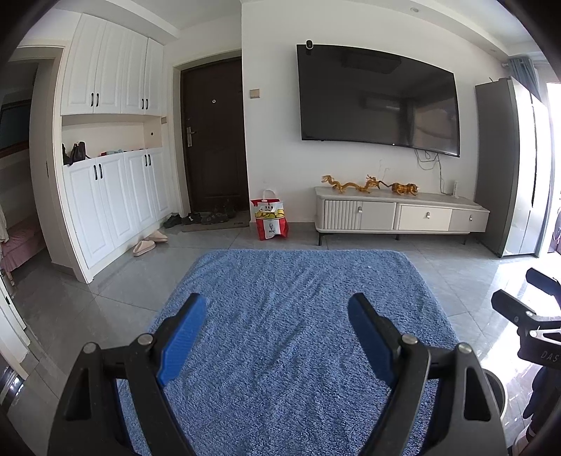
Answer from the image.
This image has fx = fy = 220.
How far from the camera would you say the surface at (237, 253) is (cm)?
~62.4 centimetres
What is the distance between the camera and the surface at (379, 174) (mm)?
~1670 millimetres
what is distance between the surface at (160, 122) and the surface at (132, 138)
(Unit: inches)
~15.6 inches
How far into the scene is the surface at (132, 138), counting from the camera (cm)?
~192.6 centimetres
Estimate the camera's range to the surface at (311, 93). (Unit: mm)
~1435 millimetres
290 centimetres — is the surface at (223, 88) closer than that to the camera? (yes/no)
yes
